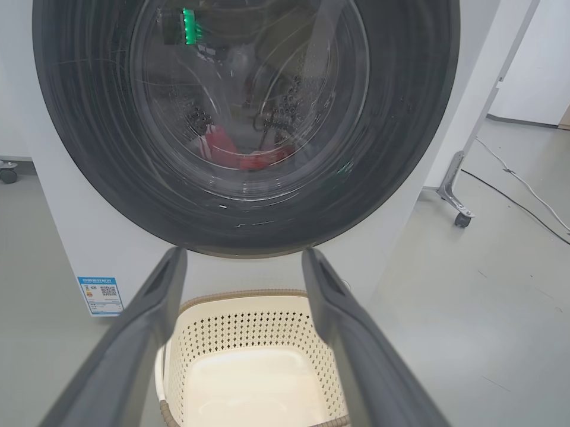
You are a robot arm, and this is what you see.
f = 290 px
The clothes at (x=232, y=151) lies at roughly 18 inches from the camera.
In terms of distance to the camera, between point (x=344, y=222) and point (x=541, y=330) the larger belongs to point (x=541, y=330).
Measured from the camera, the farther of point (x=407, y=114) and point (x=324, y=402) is point (x=324, y=402).
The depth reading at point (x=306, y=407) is 19 inches.
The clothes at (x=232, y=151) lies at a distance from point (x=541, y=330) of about 32 inches.
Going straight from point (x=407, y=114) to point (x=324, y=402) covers 18 inches.
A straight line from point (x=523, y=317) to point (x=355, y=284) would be 19 inches long.
